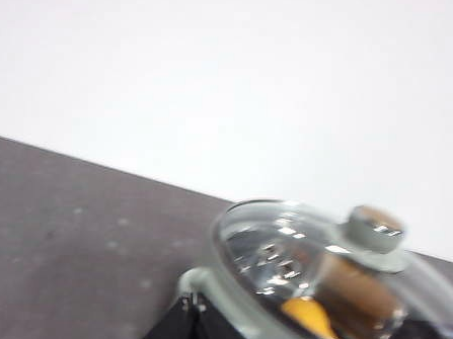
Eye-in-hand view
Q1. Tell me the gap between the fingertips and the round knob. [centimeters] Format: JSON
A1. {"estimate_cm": 27.0}

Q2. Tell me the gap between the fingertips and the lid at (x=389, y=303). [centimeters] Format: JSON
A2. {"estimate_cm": 36.8}

